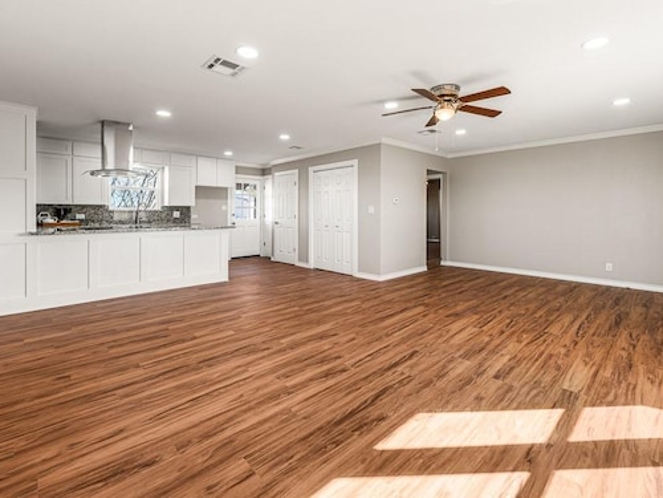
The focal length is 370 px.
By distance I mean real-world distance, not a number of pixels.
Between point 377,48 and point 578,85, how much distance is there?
2.25m

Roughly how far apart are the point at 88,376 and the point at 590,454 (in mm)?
3097

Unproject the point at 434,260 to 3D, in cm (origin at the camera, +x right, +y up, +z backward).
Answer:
(241, -28, -851)

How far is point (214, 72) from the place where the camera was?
134 inches

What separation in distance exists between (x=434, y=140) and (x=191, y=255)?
4501 mm

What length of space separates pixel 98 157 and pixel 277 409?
20.5 feet

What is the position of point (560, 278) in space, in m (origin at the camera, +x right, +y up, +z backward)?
(3.94, -0.50, -6.20)

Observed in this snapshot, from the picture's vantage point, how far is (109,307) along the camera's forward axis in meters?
4.58

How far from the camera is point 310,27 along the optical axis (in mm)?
2597

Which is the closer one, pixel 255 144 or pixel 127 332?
pixel 127 332

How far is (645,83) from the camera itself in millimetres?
3548

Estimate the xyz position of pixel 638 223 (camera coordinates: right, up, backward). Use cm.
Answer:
(461, 38, -538)

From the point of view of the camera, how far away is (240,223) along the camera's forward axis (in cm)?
931

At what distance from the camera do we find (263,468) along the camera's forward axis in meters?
1.66

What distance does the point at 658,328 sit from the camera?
11.8ft

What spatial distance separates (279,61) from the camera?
315 cm

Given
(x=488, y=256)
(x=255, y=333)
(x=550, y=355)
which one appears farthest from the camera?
(x=488, y=256)

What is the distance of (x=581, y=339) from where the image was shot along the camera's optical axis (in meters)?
3.31

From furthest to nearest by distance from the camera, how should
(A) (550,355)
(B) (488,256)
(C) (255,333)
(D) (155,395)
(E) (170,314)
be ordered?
(B) (488,256) > (E) (170,314) > (C) (255,333) > (A) (550,355) > (D) (155,395)

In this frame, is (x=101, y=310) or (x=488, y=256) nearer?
(x=101, y=310)

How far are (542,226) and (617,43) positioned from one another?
13.7 feet

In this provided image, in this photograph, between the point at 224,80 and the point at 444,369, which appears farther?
the point at 224,80

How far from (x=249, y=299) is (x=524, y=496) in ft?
13.0
